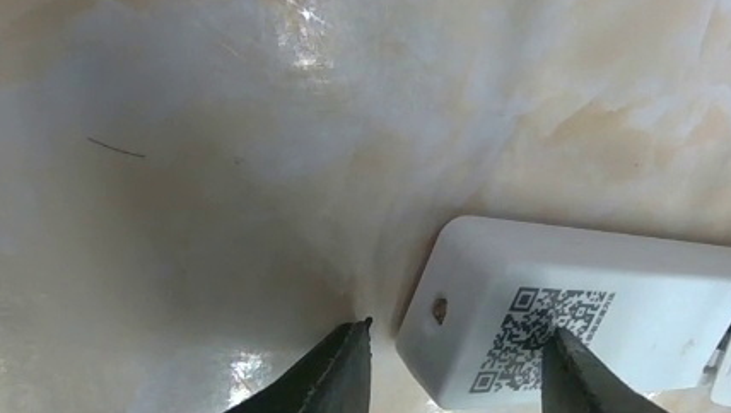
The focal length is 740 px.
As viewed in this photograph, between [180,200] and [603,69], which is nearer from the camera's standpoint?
[180,200]

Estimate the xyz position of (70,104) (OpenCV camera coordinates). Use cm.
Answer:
(-4.0, -1.4, 10.6)

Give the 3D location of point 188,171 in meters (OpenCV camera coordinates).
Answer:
(-0.027, -0.005, 0.118)

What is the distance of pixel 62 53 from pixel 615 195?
118 millimetres

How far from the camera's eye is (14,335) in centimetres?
11.9

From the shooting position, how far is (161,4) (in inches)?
4.13

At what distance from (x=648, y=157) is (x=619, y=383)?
0.075 m

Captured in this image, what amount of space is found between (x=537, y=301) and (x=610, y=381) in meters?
0.033

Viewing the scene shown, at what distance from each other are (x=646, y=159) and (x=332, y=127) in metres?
0.081

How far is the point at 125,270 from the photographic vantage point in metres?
0.122

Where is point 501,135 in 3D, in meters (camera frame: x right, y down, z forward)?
(0.027, -0.014, 0.143)

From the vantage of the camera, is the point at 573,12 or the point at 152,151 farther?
the point at 573,12

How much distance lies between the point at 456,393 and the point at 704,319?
0.072 meters

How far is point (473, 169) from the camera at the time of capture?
14.4 centimetres

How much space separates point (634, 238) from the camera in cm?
16.6

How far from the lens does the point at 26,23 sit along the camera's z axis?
0.099 metres

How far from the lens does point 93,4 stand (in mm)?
102

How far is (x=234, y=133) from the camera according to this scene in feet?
0.390

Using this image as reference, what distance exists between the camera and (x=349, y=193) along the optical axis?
13.4cm

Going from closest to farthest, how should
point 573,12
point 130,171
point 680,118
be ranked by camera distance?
point 130,171 < point 573,12 < point 680,118

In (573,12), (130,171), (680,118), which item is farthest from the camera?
(680,118)

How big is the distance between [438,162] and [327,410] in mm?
57

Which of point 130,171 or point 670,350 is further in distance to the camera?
point 670,350
